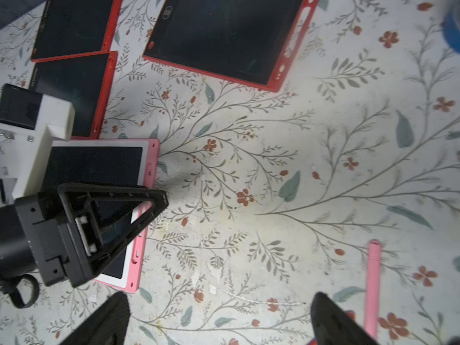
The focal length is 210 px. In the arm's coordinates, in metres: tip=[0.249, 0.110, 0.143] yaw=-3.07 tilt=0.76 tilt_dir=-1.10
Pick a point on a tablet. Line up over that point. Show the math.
Tablet: at (225, 39)
Where the gripper would land: (267, 266)
Gap right in the picture ≈ -0.040 m
Gap up in the picture ≈ 0.262 m
Picture right, in the arm's axes = (cos(yaw), sin(yaw)) = (cos(-3.07), sin(-3.07)) = (-0.997, -0.072)
Picture up, in the arm's axes = (-sin(yaw), cos(yaw)) = (0.072, -0.997)
Move = gap right × picture right + gap up × picture up = -0.040 × (-0.997, -0.072) + 0.262 × (0.072, -0.997) = (0.059, -0.258) m
New position = tip + move = (0.249, 0.110) + (0.059, -0.258) = (0.308, -0.148) m
Length of the move = √(0.059² + (-0.258)²) = 0.265 m
Lined up before the move (within 0.02 m)? 0.265 ≥ 0.02, so no
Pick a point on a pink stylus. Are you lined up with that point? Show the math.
Pink stylus: at (373, 283)
Where the gripper would land: (267, 266)
Gap right in the picture ≈ 0.092 m
Gap up in the picture ≈ -0.009 m
Picture right, in the arm's axes = (cos(yaw), sin(yaw)) = (cos(-3.07), sin(-3.07)) = (-0.997, -0.072)
Picture up, in the arm's axes = (-sin(yaw), cos(yaw)) = (0.072, -0.997)
Move = gap right × picture right + gap up × picture up = 0.092 × (-0.997, -0.072) + (-0.009) × (0.072, -0.997) = (-0.092, 0.002) m
New position = tip + move = (0.249, 0.110) + (-0.092, 0.002) = (0.157, 0.112) m
Length of the move = √((-0.092)² + 0.002²) = 0.092 m
Lined up (within 0.02 m)? 0.092 ≥ 0.02, so no
